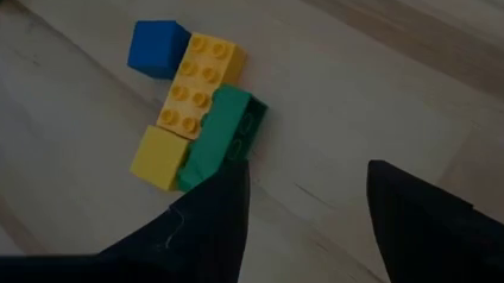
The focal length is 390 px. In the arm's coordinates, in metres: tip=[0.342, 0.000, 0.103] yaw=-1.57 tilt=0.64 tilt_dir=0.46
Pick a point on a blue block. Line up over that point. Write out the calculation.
Blue block: pixel (161, 36)
Spot straight below the gripper: (359, 181)
Error right in the image ≈ -0.113 m
Error up in the image ≈ 0.088 m
Image right, in the arm's axes = (cos(yaw), sin(yaw)) = (cos(-1.57), sin(-1.57)) = (0.001, -1.000)
Image up, in the arm's axes = (-sin(yaw), cos(yaw)) = (1.000, 0.001)
Move = error right × image right + error up × image up = -0.113 × (0.001, -1.000) + 0.088 × (1.000, 0.001) = (0.088, 0.113) m
Target = tip + move = (0.342, 0.000) + (0.088, 0.113) = (0.430, 0.113) m
Length of the move = √(0.088² + 0.113²) = 0.143 m
Already lined up (within 0.02 m)? 0.143 ≥ 0.02, so no
